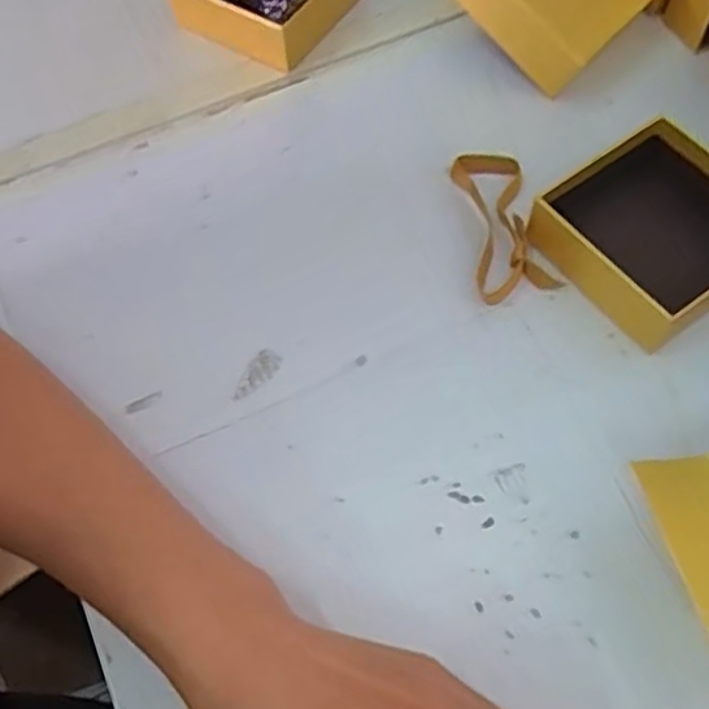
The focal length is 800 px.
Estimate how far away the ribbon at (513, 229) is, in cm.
40.7
